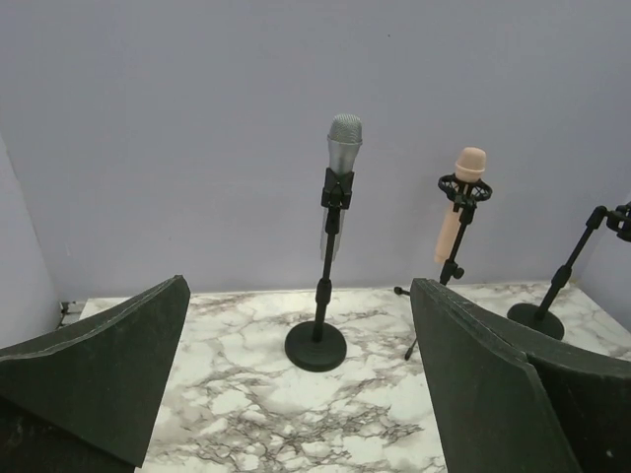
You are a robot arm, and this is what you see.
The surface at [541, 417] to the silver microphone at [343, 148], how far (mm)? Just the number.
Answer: 484
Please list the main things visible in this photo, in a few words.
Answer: Microphones, stands, marbled surface, dark gripper fingers, plain wall
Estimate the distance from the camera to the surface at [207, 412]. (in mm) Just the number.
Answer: 561
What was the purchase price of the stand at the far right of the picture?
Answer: The purchase price cannot be determined from the photo.
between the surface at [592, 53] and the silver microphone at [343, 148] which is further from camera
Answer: surface at [592, 53]
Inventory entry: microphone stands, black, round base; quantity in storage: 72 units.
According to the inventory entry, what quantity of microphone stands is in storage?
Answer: The inventory entry records 72 units in storage.
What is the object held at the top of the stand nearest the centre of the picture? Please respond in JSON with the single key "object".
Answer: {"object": "silver microphone"}
